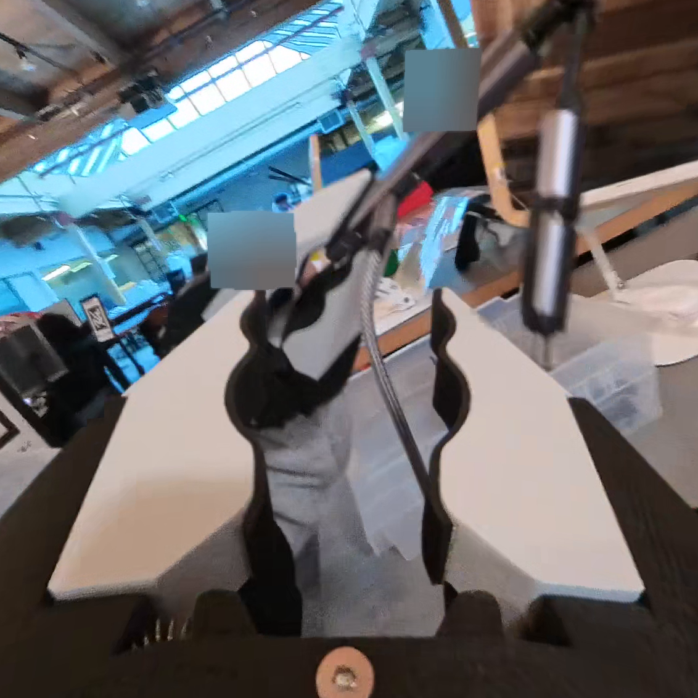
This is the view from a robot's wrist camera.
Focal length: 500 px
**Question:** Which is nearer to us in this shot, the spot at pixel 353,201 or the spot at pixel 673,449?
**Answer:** The spot at pixel 353,201.

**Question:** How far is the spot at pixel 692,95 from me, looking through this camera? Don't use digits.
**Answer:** Four hundred sixty-three millimetres.

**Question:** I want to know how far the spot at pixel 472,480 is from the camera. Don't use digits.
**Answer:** Seventy-seven millimetres.

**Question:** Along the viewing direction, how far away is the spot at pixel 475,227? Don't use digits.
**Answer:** Nine hundred sixty-two millimetres.

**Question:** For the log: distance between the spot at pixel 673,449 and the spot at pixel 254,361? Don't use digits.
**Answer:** Four hundred twenty-six millimetres.

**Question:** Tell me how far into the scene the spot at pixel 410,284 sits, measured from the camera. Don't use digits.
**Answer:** Nine hundred ninety-one millimetres.

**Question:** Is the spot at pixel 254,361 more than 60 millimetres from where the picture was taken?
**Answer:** Yep.

